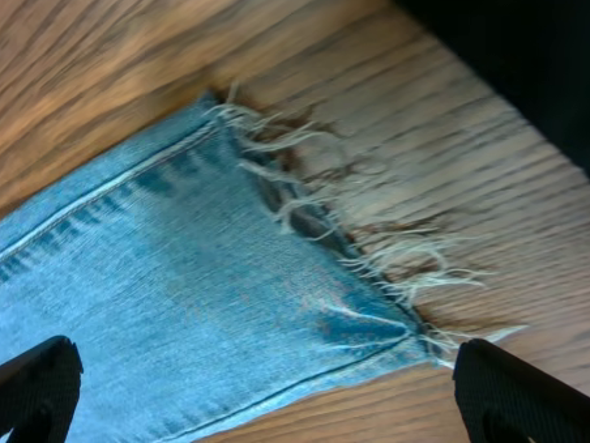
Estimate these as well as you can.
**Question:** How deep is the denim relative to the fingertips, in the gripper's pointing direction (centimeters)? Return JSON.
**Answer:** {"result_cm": 6.7}

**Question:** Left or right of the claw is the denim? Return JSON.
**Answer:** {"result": "left"}

